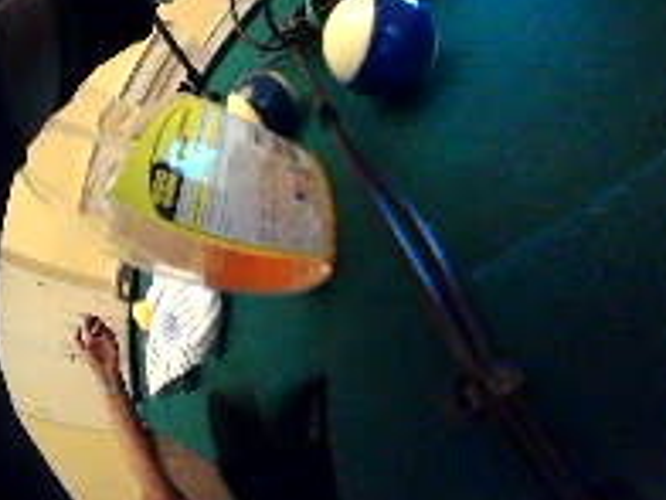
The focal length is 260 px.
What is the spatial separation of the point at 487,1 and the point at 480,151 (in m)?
0.11

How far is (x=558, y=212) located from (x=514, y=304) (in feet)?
0.12

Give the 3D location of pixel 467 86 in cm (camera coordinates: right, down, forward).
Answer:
(6.4, -7.6, 9.7)

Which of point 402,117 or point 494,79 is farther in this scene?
point 402,117

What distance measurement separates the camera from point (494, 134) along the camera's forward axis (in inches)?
3.41

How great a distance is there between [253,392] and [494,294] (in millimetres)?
169

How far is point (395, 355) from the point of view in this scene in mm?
104

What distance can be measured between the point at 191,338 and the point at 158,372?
0.11 metres

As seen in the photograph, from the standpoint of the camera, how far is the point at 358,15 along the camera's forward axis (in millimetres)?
82

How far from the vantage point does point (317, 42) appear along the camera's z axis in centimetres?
20.1

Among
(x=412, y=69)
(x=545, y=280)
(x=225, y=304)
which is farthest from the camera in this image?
(x=225, y=304)

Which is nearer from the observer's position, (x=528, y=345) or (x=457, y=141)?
(x=528, y=345)

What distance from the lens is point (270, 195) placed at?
0.360 feet

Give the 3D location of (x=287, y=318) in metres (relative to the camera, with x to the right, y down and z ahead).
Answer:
(-0.029, 0.043, 0.159)

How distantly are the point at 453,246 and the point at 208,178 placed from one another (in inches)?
3.89

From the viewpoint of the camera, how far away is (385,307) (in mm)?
112

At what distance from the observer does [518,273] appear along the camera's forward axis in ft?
0.25

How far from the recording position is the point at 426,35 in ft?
0.28

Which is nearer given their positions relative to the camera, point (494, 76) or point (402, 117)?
point (494, 76)

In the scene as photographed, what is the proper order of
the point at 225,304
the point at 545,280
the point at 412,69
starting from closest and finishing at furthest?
the point at 545,280 → the point at 412,69 → the point at 225,304

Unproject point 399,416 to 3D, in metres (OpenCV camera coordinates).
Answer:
(0.026, 0.071, 0.096)

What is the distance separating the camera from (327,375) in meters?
0.13
